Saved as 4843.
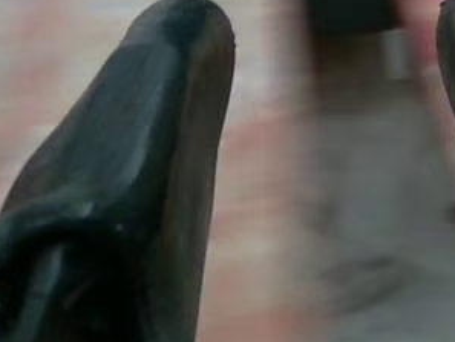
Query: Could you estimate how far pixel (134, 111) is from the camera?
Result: 6.6 cm
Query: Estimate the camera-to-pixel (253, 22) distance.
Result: 31.0 cm
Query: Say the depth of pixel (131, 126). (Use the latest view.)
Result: 6.5 cm
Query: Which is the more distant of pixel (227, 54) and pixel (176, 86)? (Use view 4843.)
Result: pixel (227, 54)
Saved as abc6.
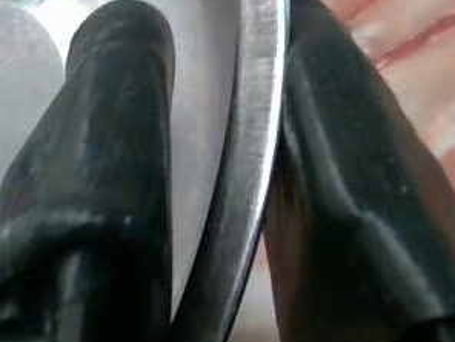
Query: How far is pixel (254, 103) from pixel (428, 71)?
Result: 15.1 cm
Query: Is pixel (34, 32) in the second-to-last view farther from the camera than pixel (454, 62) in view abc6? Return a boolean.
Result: true
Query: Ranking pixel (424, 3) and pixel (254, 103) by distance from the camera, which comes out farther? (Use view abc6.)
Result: pixel (424, 3)
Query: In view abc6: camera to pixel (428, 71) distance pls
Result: 20.3 cm
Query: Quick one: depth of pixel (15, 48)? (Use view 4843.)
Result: 34.0 cm
